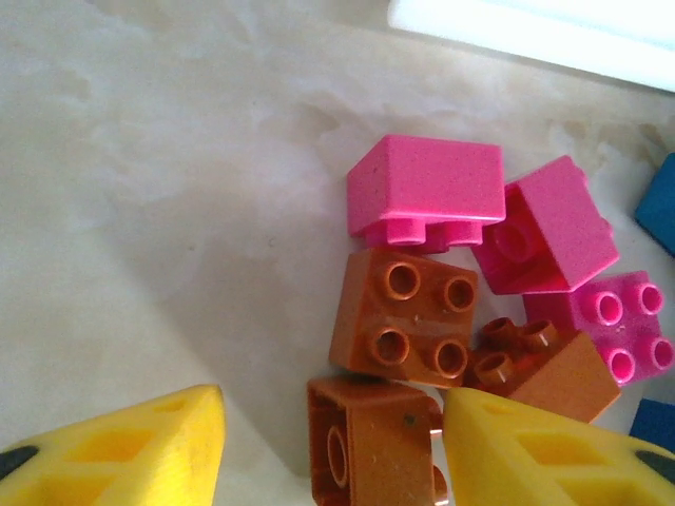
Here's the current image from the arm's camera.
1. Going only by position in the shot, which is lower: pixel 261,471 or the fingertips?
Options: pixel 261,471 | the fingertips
pixel 261,471
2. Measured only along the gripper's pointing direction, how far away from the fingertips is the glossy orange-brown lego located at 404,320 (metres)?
0.016 m
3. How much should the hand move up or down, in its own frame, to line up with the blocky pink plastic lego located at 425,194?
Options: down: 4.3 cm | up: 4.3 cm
up: 4.3 cm
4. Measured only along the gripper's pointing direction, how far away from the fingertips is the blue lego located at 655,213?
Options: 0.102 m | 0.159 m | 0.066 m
0.066 m
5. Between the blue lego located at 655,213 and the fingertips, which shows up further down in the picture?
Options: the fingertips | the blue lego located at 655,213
the fingertips
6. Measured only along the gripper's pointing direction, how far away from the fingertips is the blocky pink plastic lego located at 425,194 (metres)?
0.023 m
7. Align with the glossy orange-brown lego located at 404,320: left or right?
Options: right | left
right
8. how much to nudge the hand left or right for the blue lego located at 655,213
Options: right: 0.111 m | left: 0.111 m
right: 0.111 m
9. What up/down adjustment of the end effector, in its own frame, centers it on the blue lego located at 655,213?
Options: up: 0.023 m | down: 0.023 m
up: 0.023 m
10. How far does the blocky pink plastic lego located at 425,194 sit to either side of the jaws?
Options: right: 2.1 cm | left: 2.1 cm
right: 2.1 cm
